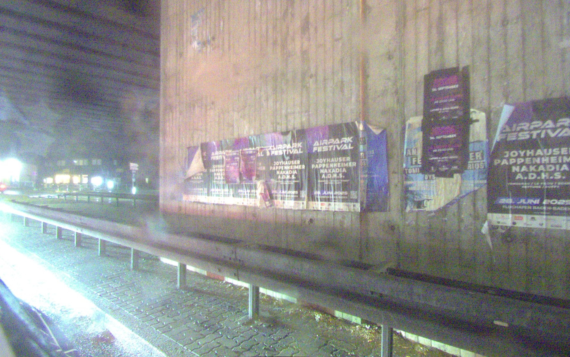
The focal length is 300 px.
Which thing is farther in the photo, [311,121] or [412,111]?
[311,121]

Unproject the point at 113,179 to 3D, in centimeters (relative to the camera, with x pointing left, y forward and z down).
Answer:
(3214, 5686, 31)

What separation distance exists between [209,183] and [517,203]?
341 centimetres

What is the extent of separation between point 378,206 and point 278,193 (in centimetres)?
115

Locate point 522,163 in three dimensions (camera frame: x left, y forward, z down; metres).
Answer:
(-1.64, 2.01, -0.09)

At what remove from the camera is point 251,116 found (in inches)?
145

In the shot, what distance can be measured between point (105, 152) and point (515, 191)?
211ft

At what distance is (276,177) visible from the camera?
338 cm

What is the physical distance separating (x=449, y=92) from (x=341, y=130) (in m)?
0.93

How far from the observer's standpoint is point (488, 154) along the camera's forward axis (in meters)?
2.14

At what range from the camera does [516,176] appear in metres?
2.02

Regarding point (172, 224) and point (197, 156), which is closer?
point (197, 156)

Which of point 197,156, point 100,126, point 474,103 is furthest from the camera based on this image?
point 100,126

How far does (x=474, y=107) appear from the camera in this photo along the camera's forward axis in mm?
2152

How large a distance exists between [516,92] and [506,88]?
6 centimetres

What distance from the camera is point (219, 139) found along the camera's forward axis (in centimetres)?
403

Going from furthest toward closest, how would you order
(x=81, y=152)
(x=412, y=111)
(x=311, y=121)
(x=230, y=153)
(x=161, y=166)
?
(x=81, y=152) > (x=161, y=166) > (x=230, y=153) > (x=311, y=121) > (x=412, y=111)

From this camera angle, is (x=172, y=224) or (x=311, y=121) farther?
(x=172, y=224)

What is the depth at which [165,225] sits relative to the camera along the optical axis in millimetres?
9337

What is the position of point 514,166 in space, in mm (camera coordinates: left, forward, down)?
(-1613, 2047, -74)

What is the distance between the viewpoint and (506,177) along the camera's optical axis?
2064 millimetres

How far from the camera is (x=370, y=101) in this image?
272cm

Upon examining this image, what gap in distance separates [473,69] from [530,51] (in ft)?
1.08
